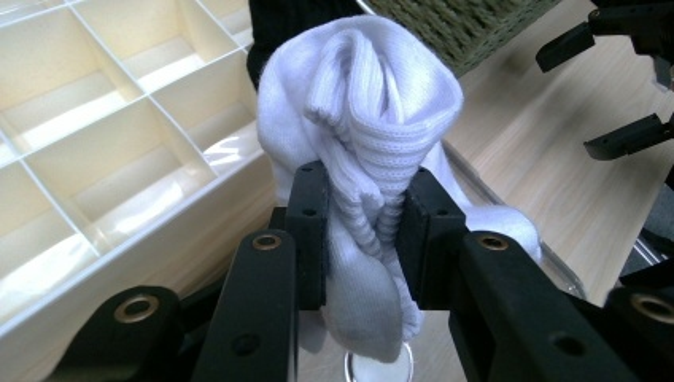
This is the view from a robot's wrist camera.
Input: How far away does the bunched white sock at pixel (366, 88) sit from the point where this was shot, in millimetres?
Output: 87 millimetres or so.
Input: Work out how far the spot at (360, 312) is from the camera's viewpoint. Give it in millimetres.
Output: 89 millimetres.
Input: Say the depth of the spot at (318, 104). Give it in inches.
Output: 3.5 inches.
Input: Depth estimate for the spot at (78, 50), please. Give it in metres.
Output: 0.193 metres.
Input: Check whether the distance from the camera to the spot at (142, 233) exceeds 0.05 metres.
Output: Yep
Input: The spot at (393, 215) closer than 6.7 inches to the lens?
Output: Yep
